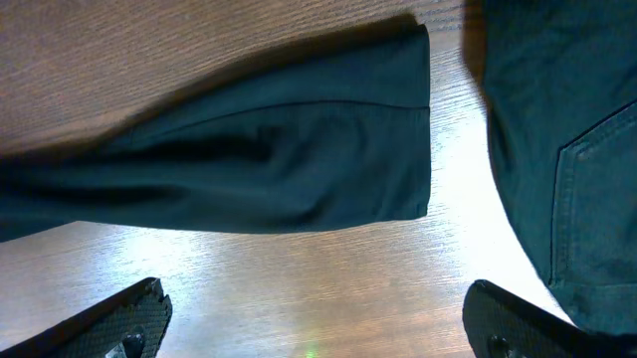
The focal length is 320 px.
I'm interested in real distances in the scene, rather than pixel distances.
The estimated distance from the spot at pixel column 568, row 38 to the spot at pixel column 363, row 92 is 11 centimeters.
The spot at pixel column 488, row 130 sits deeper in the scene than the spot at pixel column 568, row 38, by 4 centimeters.
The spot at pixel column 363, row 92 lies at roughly 19 centimeters from the camera.
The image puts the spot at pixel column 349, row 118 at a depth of 20 centimeters.
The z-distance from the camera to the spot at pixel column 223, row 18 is 18 centimeters.
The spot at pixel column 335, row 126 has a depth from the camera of 20 centimeters.
